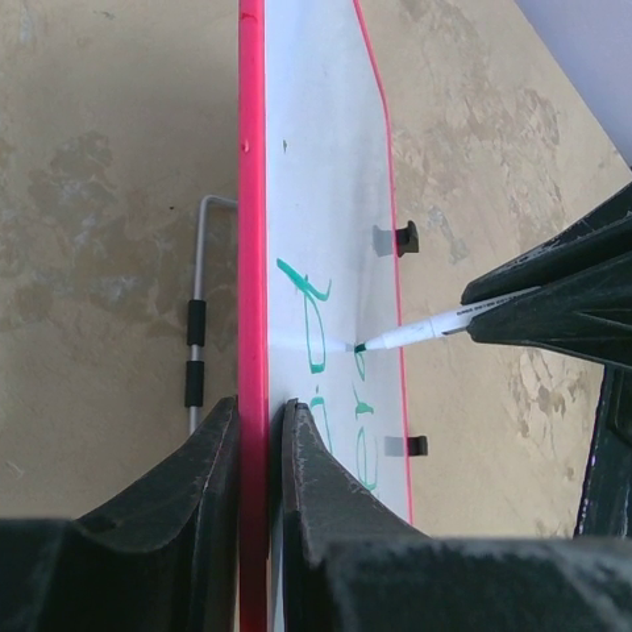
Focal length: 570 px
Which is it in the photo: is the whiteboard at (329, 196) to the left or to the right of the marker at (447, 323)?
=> left
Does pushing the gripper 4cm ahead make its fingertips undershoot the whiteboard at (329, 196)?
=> yes
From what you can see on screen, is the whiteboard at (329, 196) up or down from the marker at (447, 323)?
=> up
